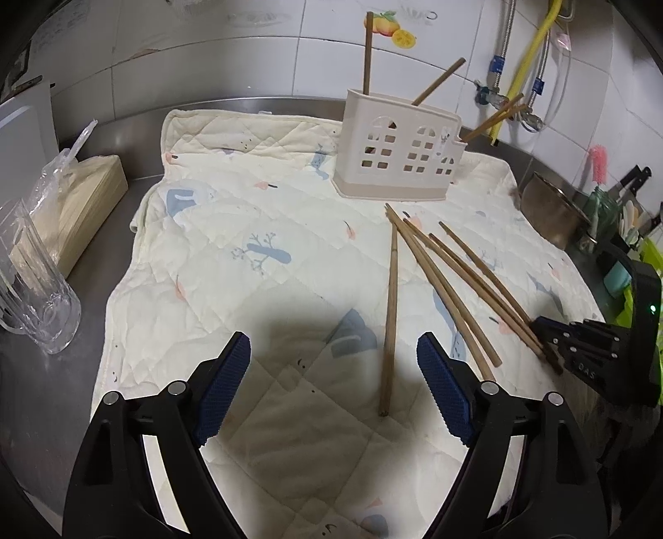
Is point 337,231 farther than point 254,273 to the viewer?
Yes

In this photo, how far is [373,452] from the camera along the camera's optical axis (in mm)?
132

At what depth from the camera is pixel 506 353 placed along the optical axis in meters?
0.194

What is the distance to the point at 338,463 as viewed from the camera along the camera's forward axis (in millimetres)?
124

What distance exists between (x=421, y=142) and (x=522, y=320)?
0.256m

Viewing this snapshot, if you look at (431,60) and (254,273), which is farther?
(431,60)

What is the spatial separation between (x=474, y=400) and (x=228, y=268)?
21.6 cm

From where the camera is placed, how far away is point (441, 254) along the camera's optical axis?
0.277 metres

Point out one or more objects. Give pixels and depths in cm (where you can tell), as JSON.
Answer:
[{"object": "glass mug", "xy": [33, 290]}, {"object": "holder", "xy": [398, 153], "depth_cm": 30.4}]

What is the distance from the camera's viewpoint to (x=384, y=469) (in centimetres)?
12.3

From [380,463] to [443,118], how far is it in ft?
1.219

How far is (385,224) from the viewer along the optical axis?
0.310 metres

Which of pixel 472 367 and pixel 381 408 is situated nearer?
pixel 381 408

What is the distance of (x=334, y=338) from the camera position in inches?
7.49

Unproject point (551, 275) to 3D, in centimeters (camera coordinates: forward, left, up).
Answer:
(29.7, -34.8, -1.2)

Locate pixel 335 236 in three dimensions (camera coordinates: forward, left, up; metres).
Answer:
(0.277, -0.001, 0.034)

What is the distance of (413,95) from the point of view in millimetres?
382

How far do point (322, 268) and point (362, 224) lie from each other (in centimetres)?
9.1
